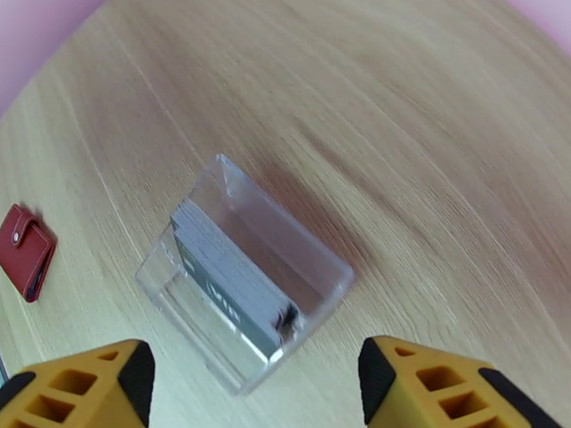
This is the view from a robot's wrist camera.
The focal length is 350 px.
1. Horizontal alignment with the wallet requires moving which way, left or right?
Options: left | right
left
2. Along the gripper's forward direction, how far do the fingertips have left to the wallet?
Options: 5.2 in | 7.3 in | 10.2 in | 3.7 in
7.3 in
